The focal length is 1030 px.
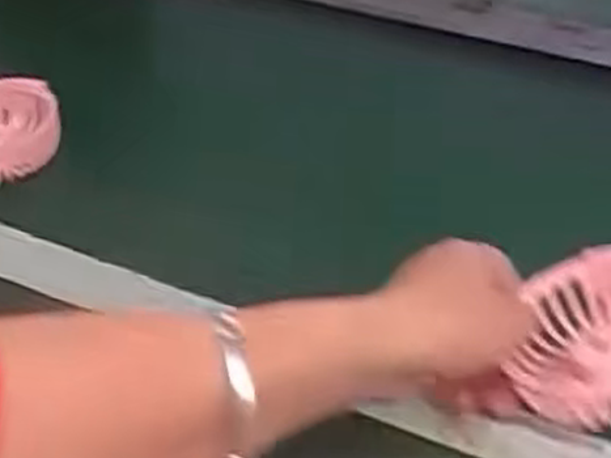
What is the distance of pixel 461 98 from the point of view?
830 mm

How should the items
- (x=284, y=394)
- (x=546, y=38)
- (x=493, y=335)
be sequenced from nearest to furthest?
1. (x=284, y=394)
2. (x=493, y=335)
3. (x=546, y=38)

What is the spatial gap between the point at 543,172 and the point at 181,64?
350mm

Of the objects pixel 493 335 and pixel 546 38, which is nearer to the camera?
pixel 493 335

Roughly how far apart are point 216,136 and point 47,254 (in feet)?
1.352

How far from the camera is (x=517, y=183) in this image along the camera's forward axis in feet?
2.858

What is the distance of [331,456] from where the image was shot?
0.493m

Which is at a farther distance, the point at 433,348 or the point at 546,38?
the point at 546,38

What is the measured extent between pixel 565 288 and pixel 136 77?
23.24 inches

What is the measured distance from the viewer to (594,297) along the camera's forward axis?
0.510 meters

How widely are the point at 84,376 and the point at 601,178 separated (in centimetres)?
57.2

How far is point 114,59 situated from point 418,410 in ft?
1.982

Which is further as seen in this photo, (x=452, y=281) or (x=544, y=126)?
(x=544, y=126)

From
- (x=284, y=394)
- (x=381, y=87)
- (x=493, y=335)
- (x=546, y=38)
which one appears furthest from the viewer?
(x=381, y=87)

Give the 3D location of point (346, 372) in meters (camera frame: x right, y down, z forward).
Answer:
(0.016, 0.057, 0.416)

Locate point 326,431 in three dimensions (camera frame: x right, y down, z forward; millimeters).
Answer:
(10, 98, 503)

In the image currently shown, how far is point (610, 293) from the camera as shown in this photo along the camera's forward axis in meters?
0.516

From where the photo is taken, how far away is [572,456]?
480 millimetres

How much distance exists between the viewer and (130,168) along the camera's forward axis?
1056 mm

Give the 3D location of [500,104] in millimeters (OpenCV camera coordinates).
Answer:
(156, -100, 817)

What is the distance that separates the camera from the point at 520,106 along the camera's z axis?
80.9cm

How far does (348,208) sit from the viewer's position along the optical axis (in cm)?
98.3

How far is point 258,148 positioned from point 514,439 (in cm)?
54.1
